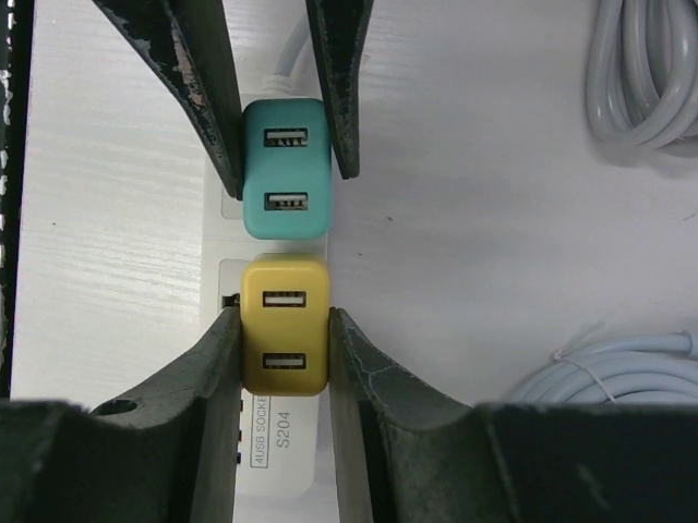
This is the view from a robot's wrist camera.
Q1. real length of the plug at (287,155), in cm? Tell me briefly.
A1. Approximately 3.9 centimeters.

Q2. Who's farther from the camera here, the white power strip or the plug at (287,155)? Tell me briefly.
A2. Farther: the white power strip

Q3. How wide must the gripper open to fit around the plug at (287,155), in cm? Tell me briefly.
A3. Close to 2.4 centimeters.

